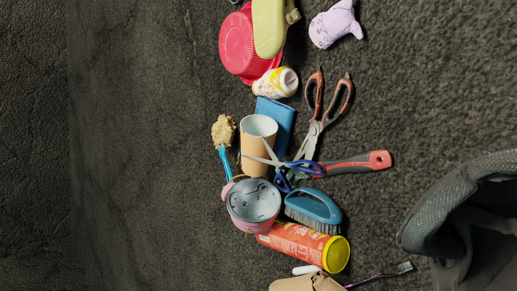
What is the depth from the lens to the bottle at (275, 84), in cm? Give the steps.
Edge pixels: (251, 88), (298, 78)
True size parallel to the image plane ≈ 10.0 cm
Apparent size = √((298 - 251)² + (88 - 78)²) = 48 px
Focal length ≈ 370 px
Depth = focal length · true size / apparent size = 370 · 10.0 / 48 = 77.1 cm
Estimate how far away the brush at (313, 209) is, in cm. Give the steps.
Edge pixels: (286, 195), (342, 222)
True size parallel to the image plane ≈ 12.3 cm
Apparent size = √((342 - 286)² + (222 - 195)²) = 62 px
Depth = focal length · true size / apparent size = 370 · 12.3 / 62 = 73.4 cm
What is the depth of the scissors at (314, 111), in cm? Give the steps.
Edge pixels: (320, 67), (304, 159)
True size parallel to the image plane ≈ 18.2 cm
Apparent size = √((320 - 304)² + (159 - 67)²) = 93 px
Depth = focal length · true size / apparent size = 370 · 18.2 / 93 = 72.4 cm
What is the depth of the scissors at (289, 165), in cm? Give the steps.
Edge pixels: (260, 137), (323, 168)
True size parallel to the image plane ≈ 14.0 cm
Apparent size = √((323 - 260)² + (168 - 137)²) = 70 px
Depth = focal length · true size / apparent size = 370 · 14.0 / 70 = 74.0 cm
